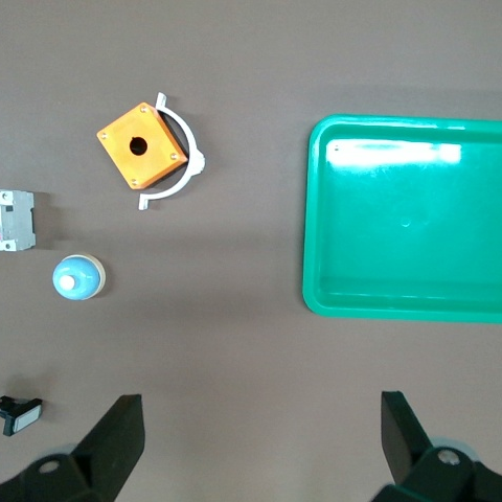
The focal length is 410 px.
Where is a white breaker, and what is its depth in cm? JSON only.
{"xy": [1, 220], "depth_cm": 48.8}
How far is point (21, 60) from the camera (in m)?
0.515
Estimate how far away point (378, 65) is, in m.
0.510
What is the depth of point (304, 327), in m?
0.573
